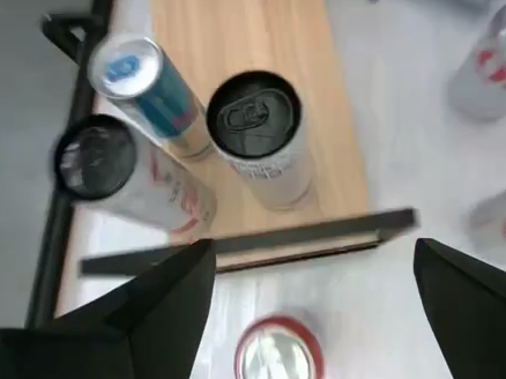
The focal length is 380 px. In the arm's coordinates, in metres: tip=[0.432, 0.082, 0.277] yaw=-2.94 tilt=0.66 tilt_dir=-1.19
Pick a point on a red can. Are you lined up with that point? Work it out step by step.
Red can: at (278, 356)
Spot straight below the gripper: (326, 288)
Offset right in the image ≈ -0.030 m
Offset up in the image ≈ -0.047 m
Image right, in the arm's axes = (cos(yaw), sin(yaw)) = (cos(-2.94), sin(-2.94)) = (-0.980, -0.200)
Image up, in the arm's axes = (-sin(yaw), cos(yaw)) = (0.200, -0.980)
Move = offset right × image right + offset up × image up = -0.030 × (-0.980, -0.200) + (-0.047) × (0.200, -0.980) = (0.020, 0.052) m
Target = tip + move = (0.432, 0.082) + (0.020, 0.052) = (0.452, 0.134) m
Distance to move = √(0.020² + 0.052²) = 0.056 m
Lined up (within 0.02 m)? 0.056 ≥ 0.02, so no
